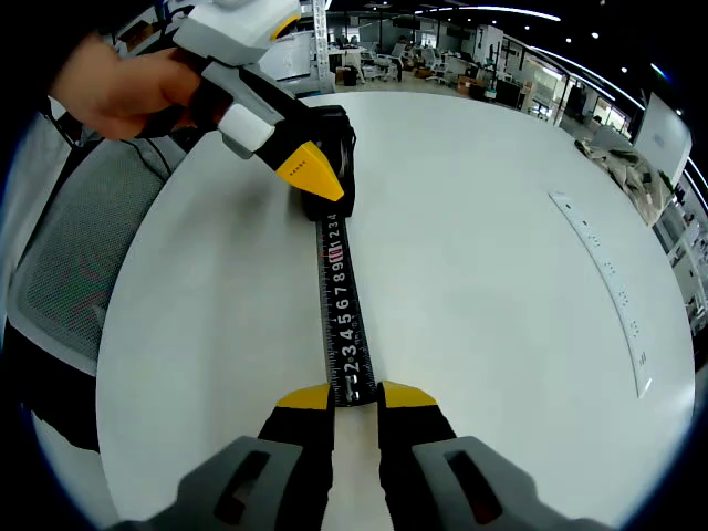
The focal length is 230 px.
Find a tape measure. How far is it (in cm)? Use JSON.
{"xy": [350, 370], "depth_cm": 11.3}
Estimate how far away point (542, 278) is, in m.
0.161
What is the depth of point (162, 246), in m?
0.195
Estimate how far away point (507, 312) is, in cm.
14.7
